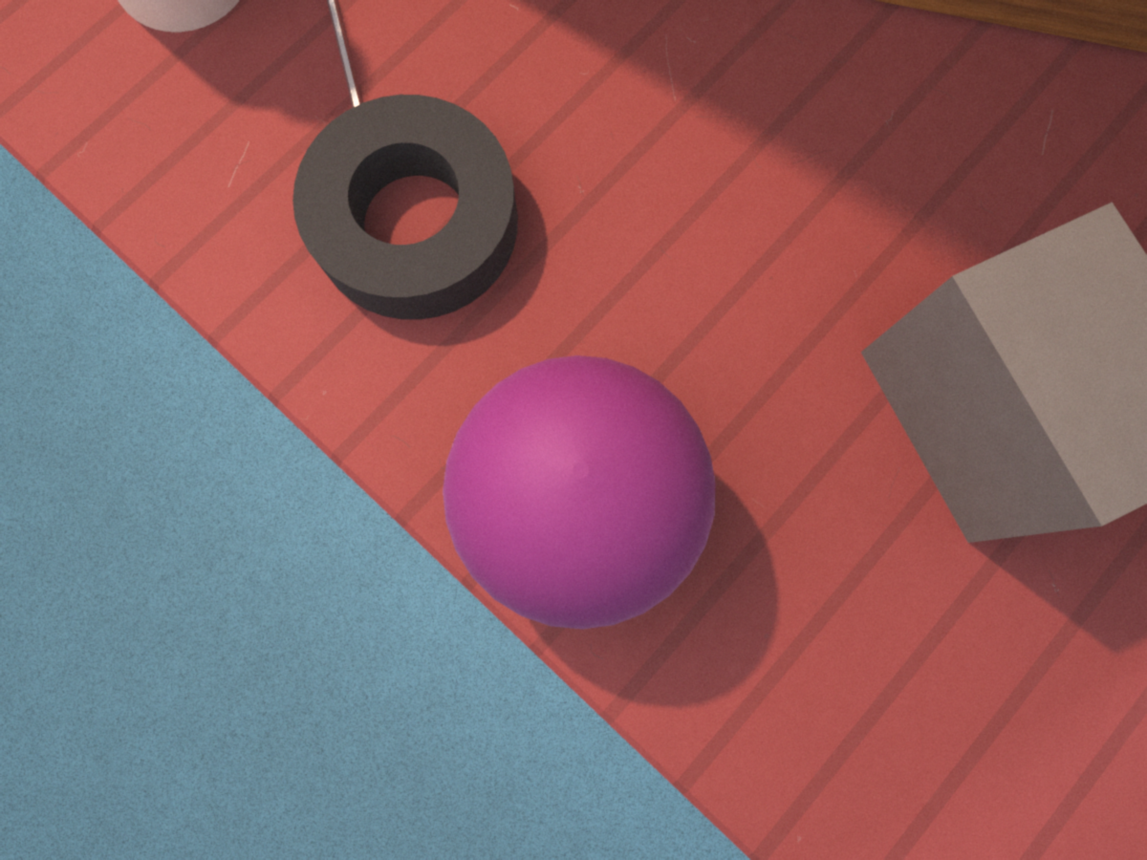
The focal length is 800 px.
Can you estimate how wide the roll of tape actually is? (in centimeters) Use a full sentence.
Side to side, the width of the roll of tape is about 6.3 cm.
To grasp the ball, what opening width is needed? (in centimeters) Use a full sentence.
The width of the ball is 6.2 cm.
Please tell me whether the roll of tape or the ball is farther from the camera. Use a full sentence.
Between the roll of tape and the ball, the one lying at greater depth is the roll of tape.
